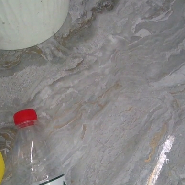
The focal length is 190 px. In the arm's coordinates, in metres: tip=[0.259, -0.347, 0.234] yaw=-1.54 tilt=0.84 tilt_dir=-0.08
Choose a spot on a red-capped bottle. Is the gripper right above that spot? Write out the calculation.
Red-capped bottle: pixel (34, 162)
Where the gripper would land: (80, 165)
Offset right in the picture ≈ -0.065 m
Offset up in the picture ≈ 0.003 m
Picture right, in the arm's axes = (cos(yaw), sin(yaw)) = (cos(-1.54), sin(-1.54)) = (0.031, -1.000)
Picture up, in the arm's axes = (-sin(yaw), cos(yaw)) = (1.000, 0.031)
Move = offset right × picture right + offset up × picture up = -0.065 × (0.031, -1.000) + 0.003 × (1.000, 0.031) = (0.001, 0.065) m
Goal = tip + move = (0.259, -0.347) + (0.001, 0.065) = (0.260, -0.282) m
Distance to move = √(0.001² + 0.065²) = 0.065 m
Lined up (within 0.02 m)? 0.065 ≥ 0.02, so no
